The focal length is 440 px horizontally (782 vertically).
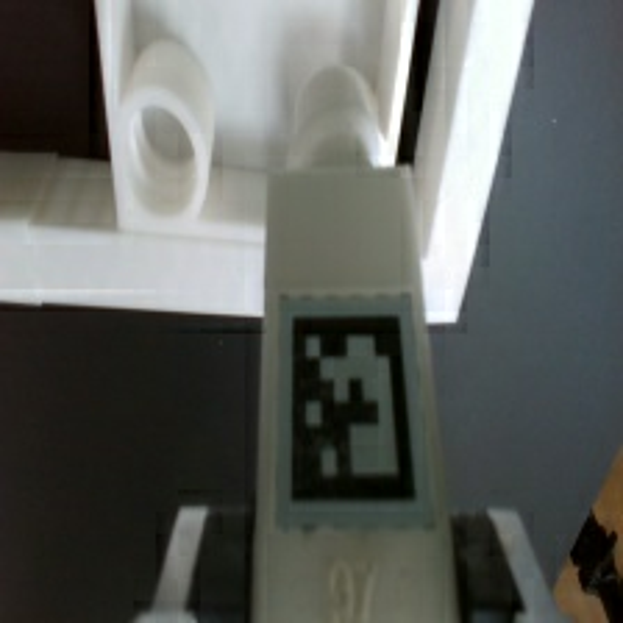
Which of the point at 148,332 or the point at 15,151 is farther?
the point at 148,332

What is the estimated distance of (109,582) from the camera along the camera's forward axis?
0.30 metres

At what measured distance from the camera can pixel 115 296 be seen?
0.18 meters

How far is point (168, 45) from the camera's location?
16.9cm

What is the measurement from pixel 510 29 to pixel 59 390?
0.23 m

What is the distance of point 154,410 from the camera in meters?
0.25

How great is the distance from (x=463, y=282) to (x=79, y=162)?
0.17m

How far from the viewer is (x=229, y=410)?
0.826ft

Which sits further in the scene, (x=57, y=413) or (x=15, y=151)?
(x=57, y=413)

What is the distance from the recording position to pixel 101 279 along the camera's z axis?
175 millimetres

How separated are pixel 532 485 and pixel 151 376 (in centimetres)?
24.9

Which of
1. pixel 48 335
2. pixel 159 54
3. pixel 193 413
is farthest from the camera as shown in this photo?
pixel 193 413

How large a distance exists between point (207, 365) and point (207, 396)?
0.01 metres

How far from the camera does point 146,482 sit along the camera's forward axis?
0.27 metres

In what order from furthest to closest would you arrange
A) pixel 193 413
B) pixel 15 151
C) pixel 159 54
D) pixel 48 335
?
pixel 193 413 → pixel 48 335 → pixel 15 151 → pixel 159 54

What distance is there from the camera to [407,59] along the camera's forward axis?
163 millimetres

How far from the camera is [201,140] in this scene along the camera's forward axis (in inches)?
6.51

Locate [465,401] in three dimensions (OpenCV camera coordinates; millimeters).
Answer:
(90, 32, 265)

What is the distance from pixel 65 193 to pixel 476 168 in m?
0.17

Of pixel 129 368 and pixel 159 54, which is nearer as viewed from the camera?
pixel 159 54

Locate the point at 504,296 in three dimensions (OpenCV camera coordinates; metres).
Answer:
(0.102, -0.003, 0.238)

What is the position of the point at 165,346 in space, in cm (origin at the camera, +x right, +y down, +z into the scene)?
(-7.9, 1.2, 23.1)
